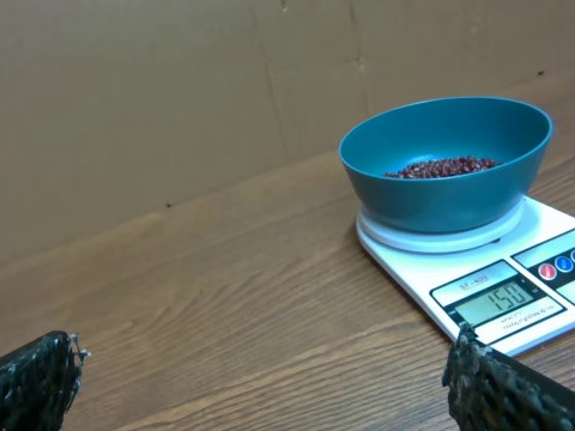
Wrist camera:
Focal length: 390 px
Q1. How far would I have to move to get from the cardboard wall at 121,108 to the bowl at 447,162 in a straight line?
A1. 42.1 centimeters

Q2. Which is closer: the bowl at 447,162, pixel 407,237?
A2. Pixel 407,237

Q3. Distance from camera: which is greater, the cardboard wall at 121,108 or pixel 419,308?
A3. The cardboard wall at 121,108

